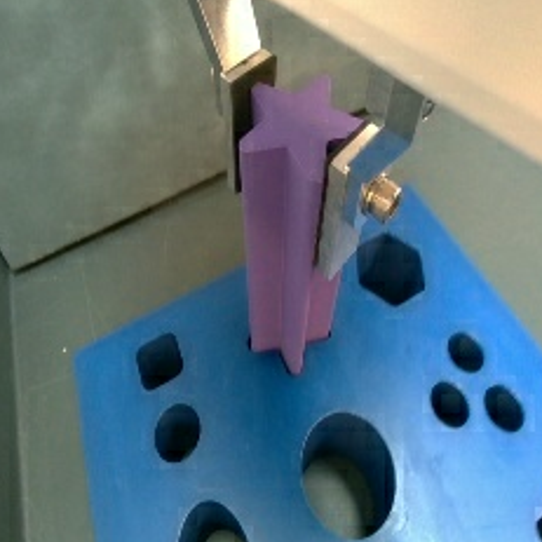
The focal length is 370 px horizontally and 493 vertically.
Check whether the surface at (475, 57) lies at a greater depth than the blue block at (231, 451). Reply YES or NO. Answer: NO
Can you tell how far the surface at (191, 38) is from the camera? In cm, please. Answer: 31.5 cm
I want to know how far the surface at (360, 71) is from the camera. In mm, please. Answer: 374 mm
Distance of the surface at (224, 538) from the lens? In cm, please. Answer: 19.8 cm
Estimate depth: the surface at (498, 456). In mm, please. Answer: 171 mm
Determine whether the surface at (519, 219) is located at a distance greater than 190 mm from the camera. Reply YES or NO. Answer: YES
